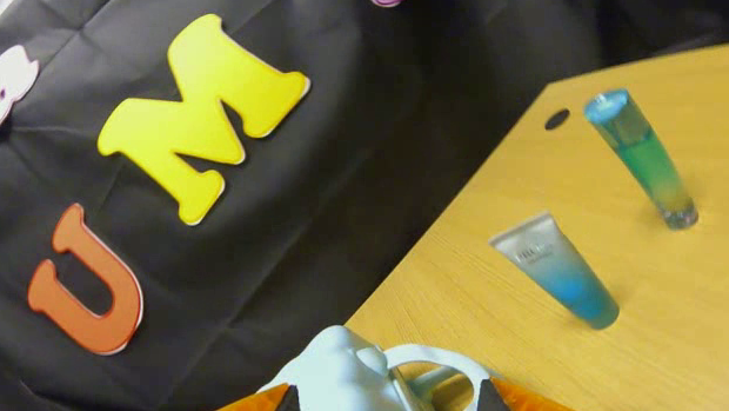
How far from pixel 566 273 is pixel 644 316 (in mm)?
113

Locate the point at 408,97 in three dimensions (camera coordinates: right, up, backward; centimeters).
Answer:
(7.7, 22.3, -65.2)

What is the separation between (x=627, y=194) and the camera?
0.350 meters

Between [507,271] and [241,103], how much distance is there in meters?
0.519

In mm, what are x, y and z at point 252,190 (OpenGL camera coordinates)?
(-189, 31, -614)

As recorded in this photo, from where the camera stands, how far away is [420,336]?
47.1cm

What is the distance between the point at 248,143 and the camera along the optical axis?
0.612 m

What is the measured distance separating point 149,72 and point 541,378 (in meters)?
0.792

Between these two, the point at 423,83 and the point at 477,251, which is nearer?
the point at 477,251

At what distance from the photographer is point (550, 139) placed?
573 mm

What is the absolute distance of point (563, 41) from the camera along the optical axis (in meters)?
0.655

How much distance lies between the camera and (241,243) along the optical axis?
2.041 feet

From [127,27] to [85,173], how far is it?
0.345 metres

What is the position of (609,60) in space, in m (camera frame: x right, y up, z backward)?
(0.531, 0.379, -0.647)

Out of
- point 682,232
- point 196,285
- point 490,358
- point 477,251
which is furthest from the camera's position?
point 196,285

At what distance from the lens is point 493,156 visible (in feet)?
2.277

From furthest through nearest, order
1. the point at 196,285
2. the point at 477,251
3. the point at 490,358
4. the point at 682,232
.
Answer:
the point at 196,285
the point at 477,251
the point at 490,358
the point at 682,232

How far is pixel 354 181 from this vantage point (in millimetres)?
644

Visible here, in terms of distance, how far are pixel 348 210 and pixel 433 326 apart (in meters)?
0.275

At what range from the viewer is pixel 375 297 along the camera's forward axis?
0.641 m

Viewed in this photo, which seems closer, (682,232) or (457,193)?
(682,232)

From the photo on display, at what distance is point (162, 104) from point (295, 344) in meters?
0.554
